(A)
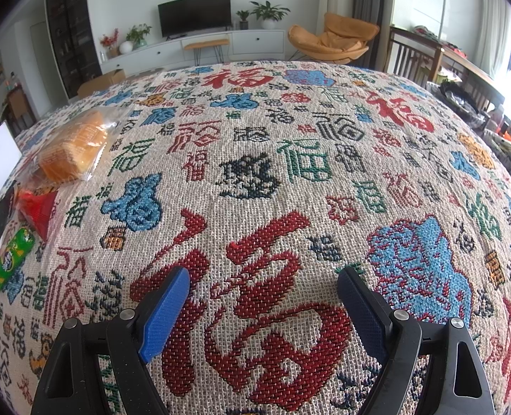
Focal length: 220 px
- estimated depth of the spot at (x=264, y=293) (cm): 11.1
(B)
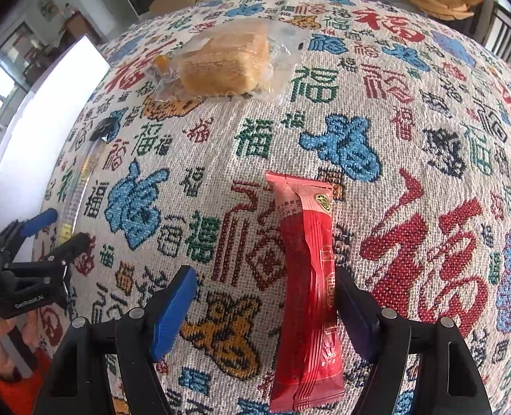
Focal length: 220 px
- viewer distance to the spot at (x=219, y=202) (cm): 14.6
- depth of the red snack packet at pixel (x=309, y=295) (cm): 8.9
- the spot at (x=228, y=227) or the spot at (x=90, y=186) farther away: spot at (x=90, y=186)
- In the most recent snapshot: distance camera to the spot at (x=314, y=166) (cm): 14.1
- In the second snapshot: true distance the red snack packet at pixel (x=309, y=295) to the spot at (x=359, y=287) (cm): 4.5
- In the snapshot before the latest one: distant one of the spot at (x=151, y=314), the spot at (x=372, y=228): spot at (x=372, y=228)
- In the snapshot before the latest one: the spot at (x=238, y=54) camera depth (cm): 207.1
